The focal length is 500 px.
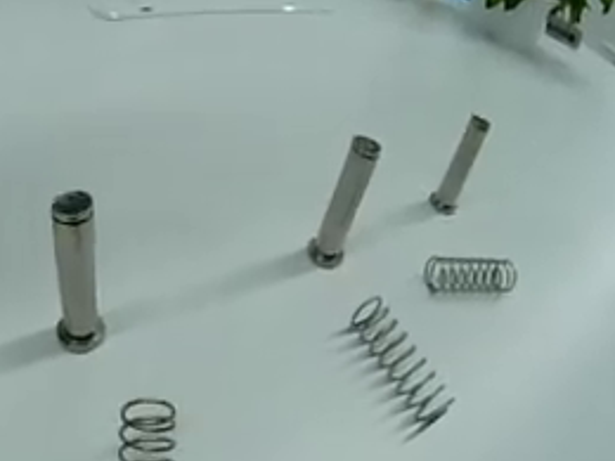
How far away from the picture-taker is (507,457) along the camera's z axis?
0.565 ft

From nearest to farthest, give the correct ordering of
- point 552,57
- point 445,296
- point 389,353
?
point 389,353 < point 445,296 < point 552,57

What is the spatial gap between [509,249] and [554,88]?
0.540 m

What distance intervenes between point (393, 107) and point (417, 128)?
31mm

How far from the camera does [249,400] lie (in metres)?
0.159

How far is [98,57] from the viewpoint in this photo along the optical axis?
0.334 m

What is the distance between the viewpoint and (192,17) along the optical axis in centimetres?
45.3

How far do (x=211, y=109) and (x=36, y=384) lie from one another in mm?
210

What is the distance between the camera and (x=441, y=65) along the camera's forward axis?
53.9cm

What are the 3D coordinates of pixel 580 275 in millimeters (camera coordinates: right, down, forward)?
(182, 21, 292)

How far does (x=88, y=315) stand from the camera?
0.145m

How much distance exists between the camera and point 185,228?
21.3 cm

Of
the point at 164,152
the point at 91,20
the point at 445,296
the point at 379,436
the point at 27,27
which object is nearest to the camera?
the point at 379,436

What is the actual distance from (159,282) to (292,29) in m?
0.378

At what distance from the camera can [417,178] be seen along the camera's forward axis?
0.307 metres

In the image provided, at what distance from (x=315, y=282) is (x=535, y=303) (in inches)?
5.14

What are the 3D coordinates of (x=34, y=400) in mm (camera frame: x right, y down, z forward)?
(-84, 53, 132)

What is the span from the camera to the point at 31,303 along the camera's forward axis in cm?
15.9

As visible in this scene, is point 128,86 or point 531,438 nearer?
point 531,438

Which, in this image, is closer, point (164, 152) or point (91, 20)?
point (164, 152)

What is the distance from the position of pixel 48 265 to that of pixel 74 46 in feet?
0.810

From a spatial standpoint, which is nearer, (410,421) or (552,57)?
(410,421)

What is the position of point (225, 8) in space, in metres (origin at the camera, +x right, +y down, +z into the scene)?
(-0.072, -0.239, 0.495)
